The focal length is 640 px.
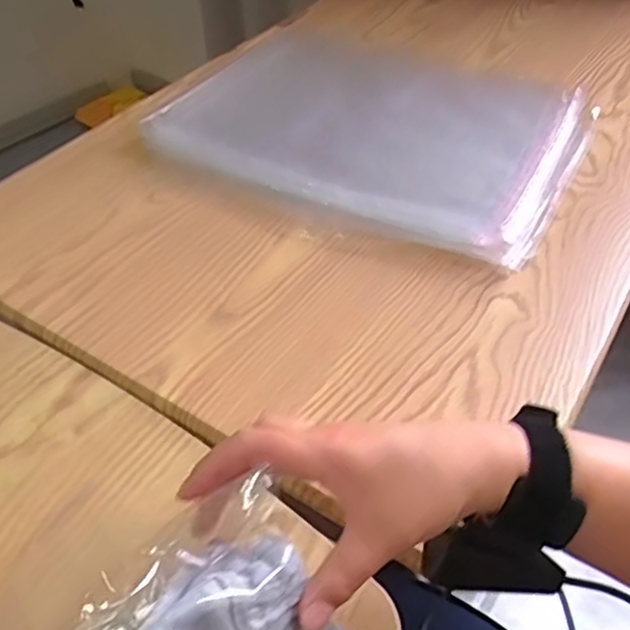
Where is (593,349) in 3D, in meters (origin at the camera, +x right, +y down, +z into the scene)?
(0.219, 0.027, 0.505)

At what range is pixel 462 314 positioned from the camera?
529mm

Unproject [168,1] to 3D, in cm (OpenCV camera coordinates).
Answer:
(-41.4, -88.5, 181.0)

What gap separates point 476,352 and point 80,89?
6.916ft

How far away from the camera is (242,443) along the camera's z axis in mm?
302

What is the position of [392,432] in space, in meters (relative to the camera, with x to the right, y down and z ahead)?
(0.038, 0.056, 0.309)

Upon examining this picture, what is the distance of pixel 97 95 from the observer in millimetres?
2245

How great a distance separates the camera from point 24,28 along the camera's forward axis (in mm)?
2041

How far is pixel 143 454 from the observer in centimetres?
44.9

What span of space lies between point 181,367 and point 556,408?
28.1cm

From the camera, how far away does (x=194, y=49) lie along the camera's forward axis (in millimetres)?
1839

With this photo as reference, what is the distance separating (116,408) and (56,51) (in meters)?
2.01

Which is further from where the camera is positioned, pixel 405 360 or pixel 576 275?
pixel 576 275

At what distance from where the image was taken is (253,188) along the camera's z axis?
64.6 cm

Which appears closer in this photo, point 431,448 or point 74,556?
point 431,448

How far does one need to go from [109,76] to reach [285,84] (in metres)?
1.73

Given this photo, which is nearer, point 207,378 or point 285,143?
point 207,378

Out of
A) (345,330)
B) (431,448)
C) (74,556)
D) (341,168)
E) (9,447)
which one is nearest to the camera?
(431,448)

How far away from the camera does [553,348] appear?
50.8 centimetres

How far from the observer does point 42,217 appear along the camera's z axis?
2.029 feet

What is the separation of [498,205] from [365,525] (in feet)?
1.40

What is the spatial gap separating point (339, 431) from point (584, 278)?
1.156 feet

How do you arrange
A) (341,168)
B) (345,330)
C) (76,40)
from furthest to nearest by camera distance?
(76,40) > (341,168) > (345,330)
